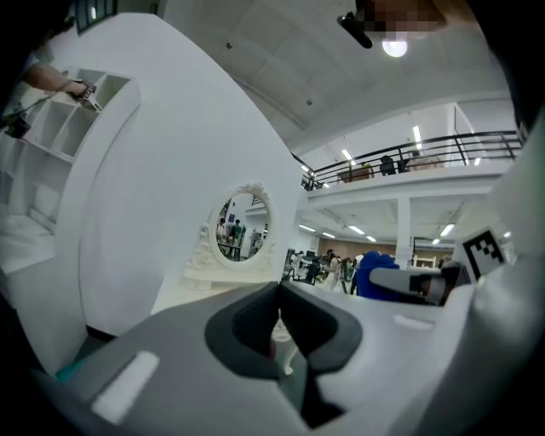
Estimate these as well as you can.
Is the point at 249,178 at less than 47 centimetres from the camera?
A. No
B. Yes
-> A
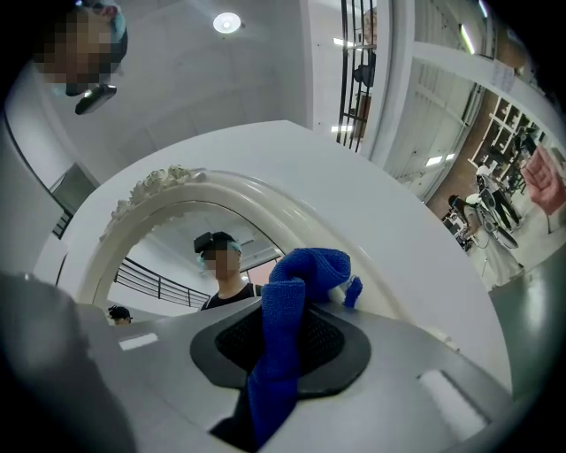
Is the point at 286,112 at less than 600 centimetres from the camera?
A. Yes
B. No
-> A
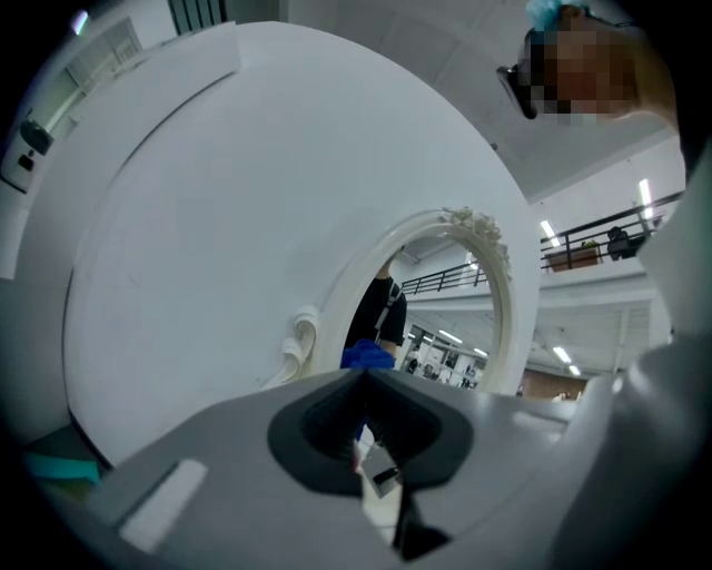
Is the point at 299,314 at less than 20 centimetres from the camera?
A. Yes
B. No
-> B
